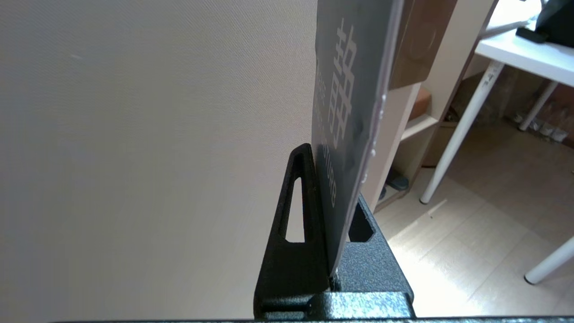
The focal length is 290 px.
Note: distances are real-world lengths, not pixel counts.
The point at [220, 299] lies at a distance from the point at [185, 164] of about 11.2 inches.
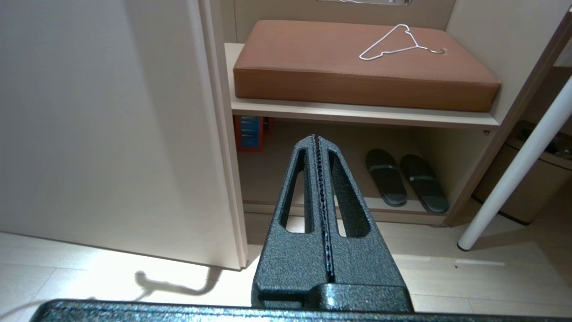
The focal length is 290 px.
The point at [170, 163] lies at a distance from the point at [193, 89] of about 7.7 inches.
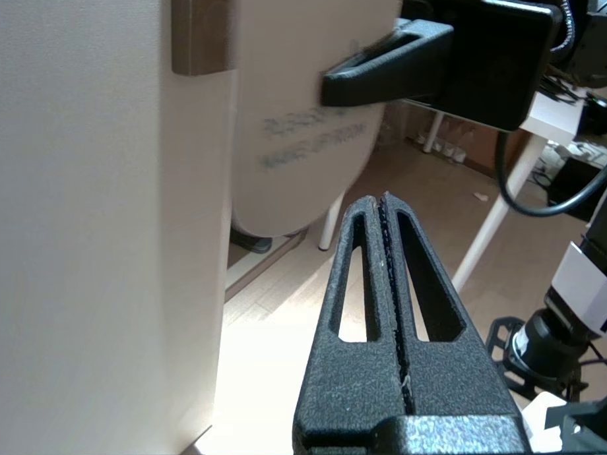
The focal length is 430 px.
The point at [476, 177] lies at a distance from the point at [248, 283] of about 53.8 inches.
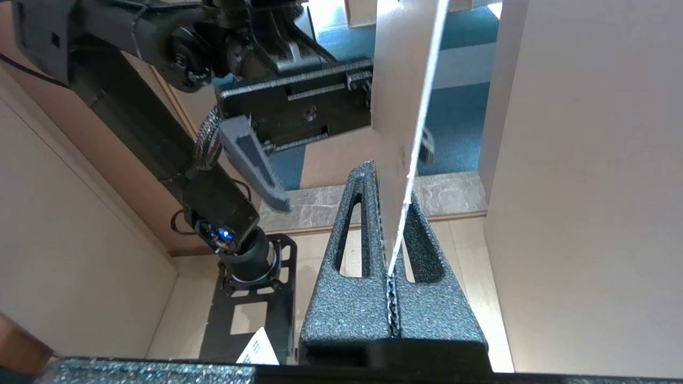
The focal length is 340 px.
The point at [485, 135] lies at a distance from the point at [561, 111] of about 27.9 inches.
